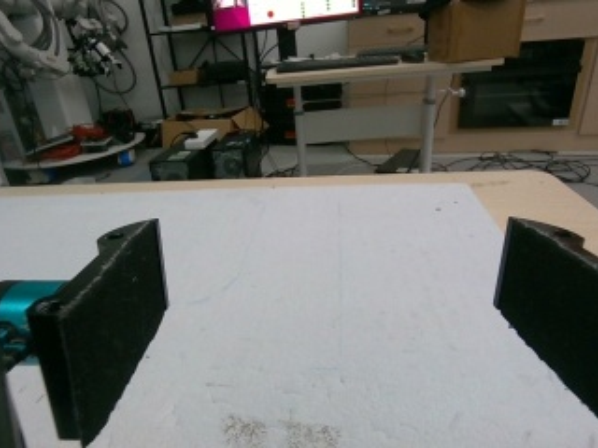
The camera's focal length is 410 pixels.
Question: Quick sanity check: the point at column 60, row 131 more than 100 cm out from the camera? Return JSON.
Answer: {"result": true}

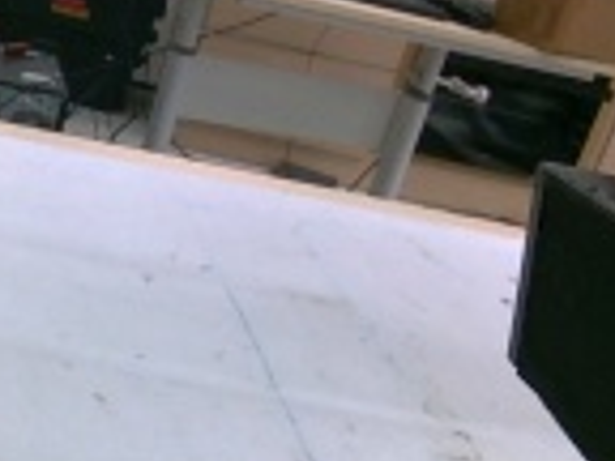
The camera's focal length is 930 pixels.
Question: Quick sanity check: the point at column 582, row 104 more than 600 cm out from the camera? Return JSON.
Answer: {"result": false}

